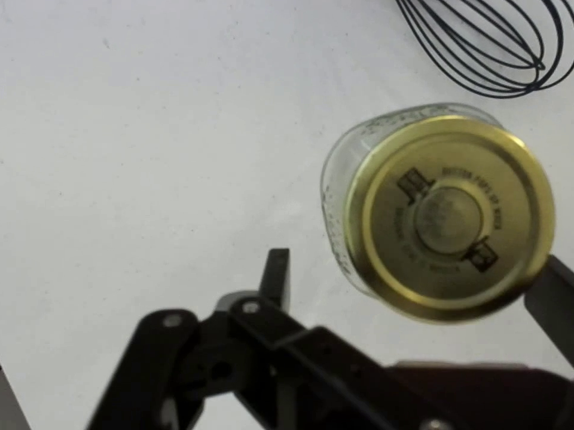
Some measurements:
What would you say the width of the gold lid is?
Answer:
58 millimeters wide.
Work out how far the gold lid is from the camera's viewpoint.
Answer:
123 millimeters, roughly.
